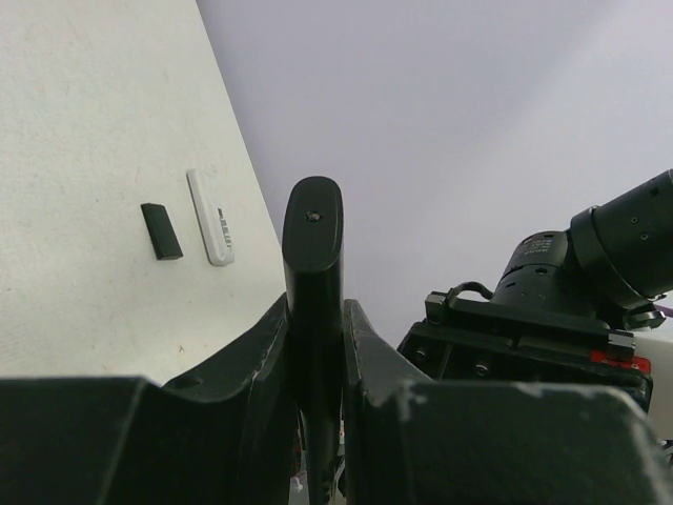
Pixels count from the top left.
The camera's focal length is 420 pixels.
d(the spot at pixel (433, 447), the slim white bar near (211, 218)) (millimeters) ... 542
estimated depth of the spot at pixel (373, 342) (millimeters) ... 99
the spot at pixel (557, 153) depth estimate (millimeters) ... 762
the small black plate near (161, 233) camera depth (millimeters) ... 443
depth to the spot at pixel (518, 52) (millimeters) ... 745
the slim white bar near (211, 218) depth value (millimeters) ... 541
